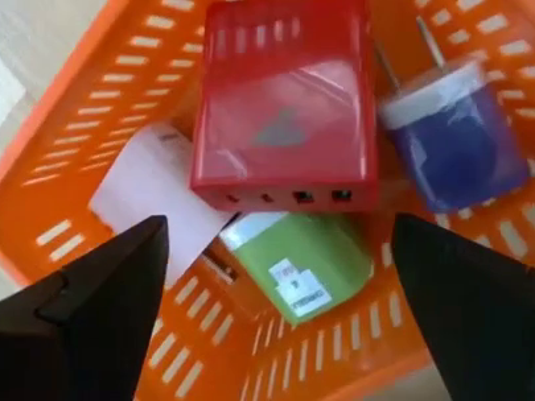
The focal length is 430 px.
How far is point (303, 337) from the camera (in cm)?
14.7
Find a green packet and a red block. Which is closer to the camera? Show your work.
Green packet: at (296, 261), depth ≈ 13.1 cm
Red block: at (284, 98), depth ≈ 10.0 cm
Comparison: 10.0 < 13.1
Answer: red block
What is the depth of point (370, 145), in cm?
9.4
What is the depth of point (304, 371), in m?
0.134
